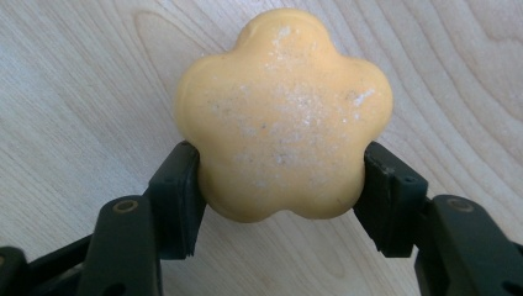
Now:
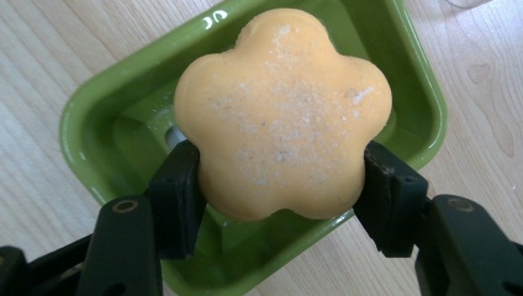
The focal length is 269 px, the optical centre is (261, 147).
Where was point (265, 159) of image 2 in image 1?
moved
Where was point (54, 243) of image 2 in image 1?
out of view
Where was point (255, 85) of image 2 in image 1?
moved
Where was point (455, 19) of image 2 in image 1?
out of view
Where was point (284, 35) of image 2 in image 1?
moved
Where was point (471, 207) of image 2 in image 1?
on the gripper
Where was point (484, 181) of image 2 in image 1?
out of view
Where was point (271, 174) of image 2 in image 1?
moved
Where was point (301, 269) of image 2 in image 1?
out of view
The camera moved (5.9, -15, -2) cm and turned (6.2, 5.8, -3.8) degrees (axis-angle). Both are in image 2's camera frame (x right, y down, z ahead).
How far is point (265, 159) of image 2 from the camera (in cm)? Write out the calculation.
Same point in image 1: it moved, so can't triangulate
Depth by eye ≈ 5.9 cm
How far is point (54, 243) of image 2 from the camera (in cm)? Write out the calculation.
Same point in image 1: out of view, so can't triangulate
Depth by eye ≈ 11.8 cm
